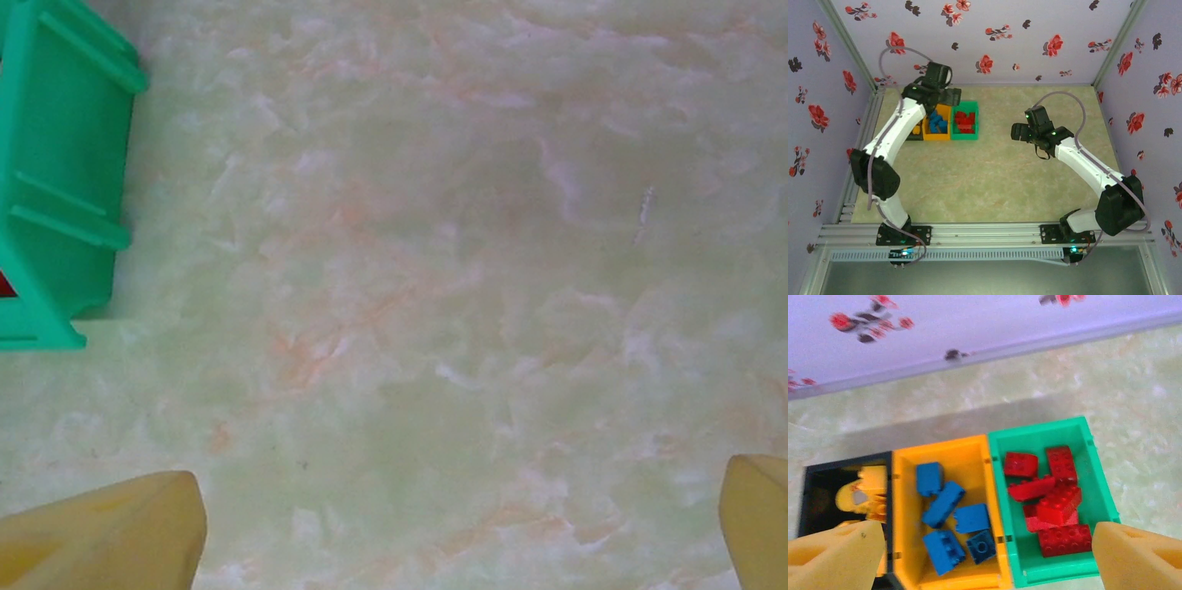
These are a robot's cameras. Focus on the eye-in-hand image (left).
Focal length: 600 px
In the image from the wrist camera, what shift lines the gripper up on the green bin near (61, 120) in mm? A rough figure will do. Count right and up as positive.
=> -178, 16
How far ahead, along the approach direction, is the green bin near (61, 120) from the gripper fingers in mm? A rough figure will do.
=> 202
